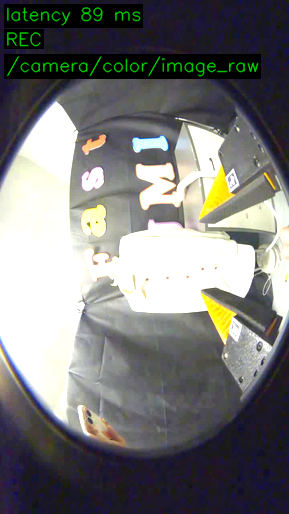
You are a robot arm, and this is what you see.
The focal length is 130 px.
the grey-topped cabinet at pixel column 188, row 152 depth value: 44 centimeters
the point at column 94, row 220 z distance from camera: 90 centimeters
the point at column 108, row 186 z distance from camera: 86 centimeters
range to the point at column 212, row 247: 50 centimeters
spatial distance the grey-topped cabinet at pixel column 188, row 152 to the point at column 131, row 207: 57 centimeters
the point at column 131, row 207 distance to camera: 88 centimeters
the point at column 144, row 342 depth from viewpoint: 67 centimeters
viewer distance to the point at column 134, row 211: 88 centimeters
